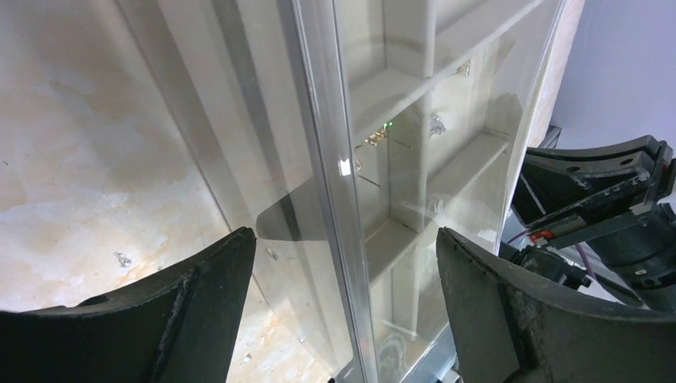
**Question:** Depth to point (x=603, y=143), please. Answer in inches. Digits only.
**Answer:** 24.9

**Question:** Camera-to-point (x=525, y=352) range? Answer in inches. Digits only.
**Answer:** 2.9

**Question:** What is the distance between the camera and point (x=644, y=262)? Answer in inches. Digits only.
**Answer:** 9.8

